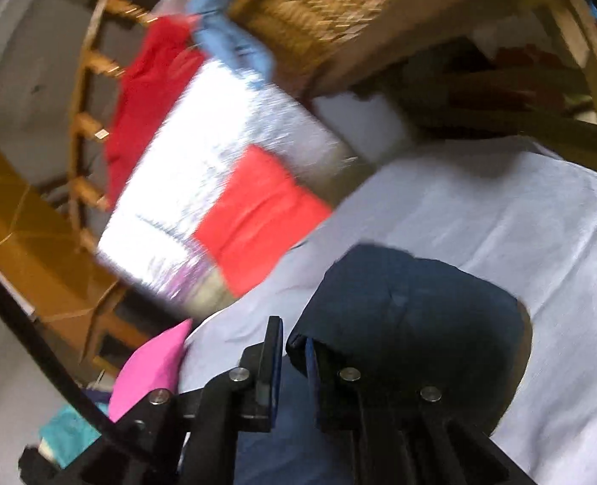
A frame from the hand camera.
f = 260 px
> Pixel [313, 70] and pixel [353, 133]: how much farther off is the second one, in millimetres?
405 mm
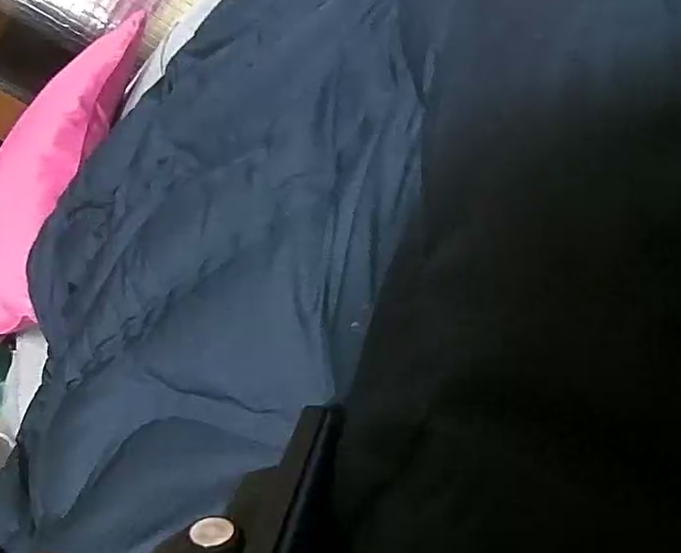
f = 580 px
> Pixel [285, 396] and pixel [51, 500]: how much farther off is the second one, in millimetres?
76 mm
